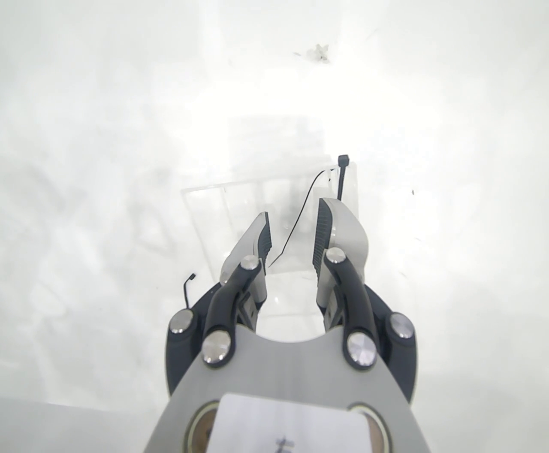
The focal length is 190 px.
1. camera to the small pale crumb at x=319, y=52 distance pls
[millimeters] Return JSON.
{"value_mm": 115}
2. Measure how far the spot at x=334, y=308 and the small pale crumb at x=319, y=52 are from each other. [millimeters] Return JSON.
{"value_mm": 139}
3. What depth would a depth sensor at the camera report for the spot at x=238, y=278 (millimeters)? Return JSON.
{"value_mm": 72}
